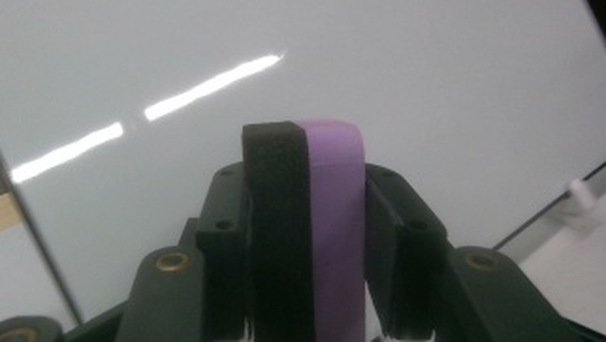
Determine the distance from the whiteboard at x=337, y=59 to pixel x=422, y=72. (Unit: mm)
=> approx 57 millimetres
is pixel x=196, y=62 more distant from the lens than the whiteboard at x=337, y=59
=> No
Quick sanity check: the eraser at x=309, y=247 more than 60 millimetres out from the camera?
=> Yes
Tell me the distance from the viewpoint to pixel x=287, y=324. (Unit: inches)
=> 3.5 inches from the camera.
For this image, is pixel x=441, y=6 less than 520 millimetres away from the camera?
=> Yes
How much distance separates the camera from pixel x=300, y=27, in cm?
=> Looks like 22.0 centimetres.
